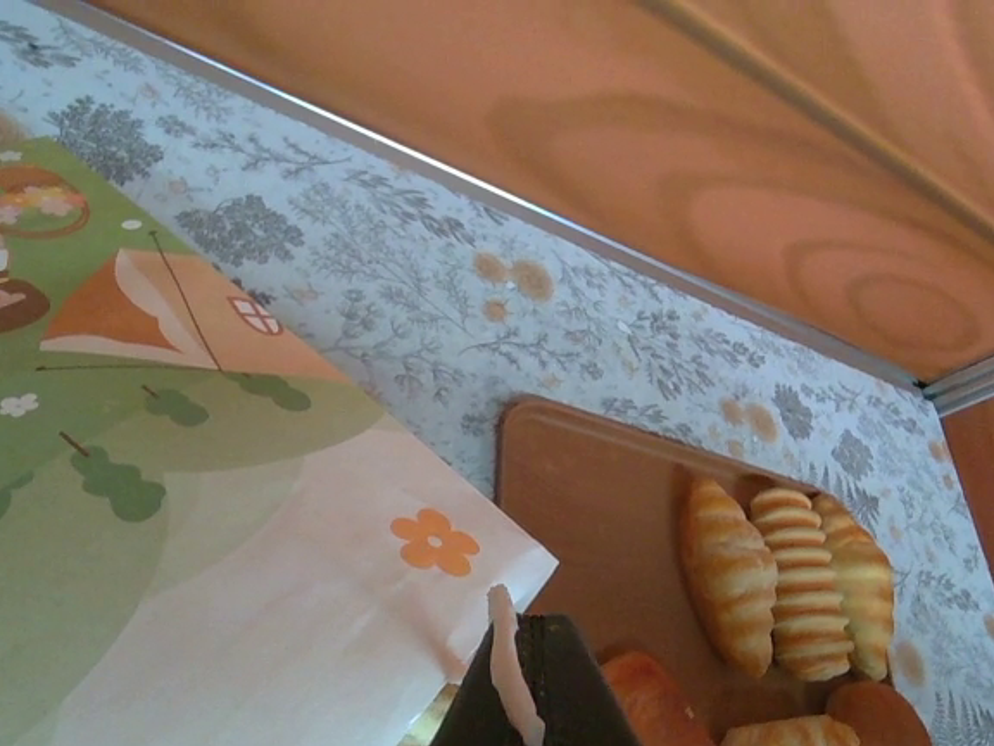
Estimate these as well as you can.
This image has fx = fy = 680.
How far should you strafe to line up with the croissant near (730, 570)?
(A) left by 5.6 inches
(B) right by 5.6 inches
B
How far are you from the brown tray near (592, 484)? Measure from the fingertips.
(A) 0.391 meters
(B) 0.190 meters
A
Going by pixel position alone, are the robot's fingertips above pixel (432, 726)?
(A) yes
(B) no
A
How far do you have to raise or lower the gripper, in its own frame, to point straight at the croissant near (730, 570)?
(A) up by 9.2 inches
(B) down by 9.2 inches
B
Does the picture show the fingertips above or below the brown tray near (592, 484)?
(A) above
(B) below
B
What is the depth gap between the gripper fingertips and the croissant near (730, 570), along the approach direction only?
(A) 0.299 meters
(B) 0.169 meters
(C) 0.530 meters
A
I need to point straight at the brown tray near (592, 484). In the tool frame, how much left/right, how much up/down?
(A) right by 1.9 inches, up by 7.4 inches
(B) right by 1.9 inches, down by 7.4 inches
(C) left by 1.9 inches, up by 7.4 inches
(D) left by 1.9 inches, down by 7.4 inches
B
